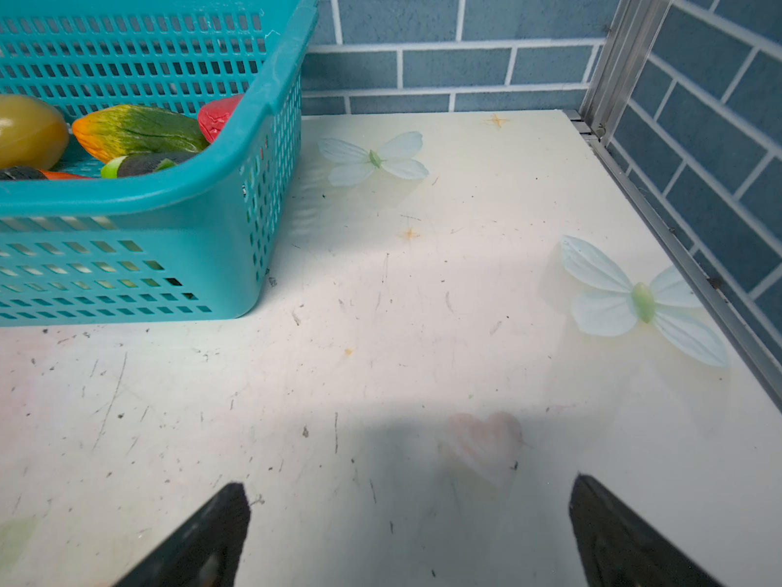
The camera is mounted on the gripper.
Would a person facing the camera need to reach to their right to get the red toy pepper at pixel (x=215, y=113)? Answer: yes
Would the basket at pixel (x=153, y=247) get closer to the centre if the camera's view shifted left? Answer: yes
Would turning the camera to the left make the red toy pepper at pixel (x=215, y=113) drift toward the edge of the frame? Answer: no
